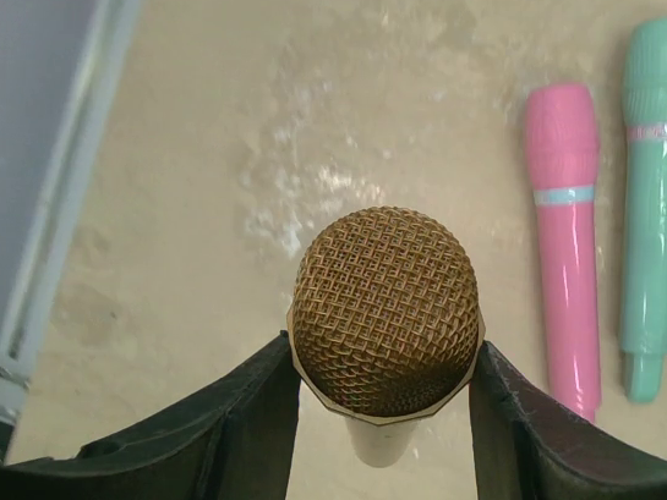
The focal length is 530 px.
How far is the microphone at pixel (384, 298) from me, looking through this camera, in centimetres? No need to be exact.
11 cm.
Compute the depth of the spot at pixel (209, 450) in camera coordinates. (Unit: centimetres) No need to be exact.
8 cm.
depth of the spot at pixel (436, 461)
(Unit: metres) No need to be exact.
0.36 m.
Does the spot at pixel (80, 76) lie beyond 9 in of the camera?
Yes.
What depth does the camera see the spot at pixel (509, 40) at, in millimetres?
331 mm.
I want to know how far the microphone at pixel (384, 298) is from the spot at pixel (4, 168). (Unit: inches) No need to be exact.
16 in.
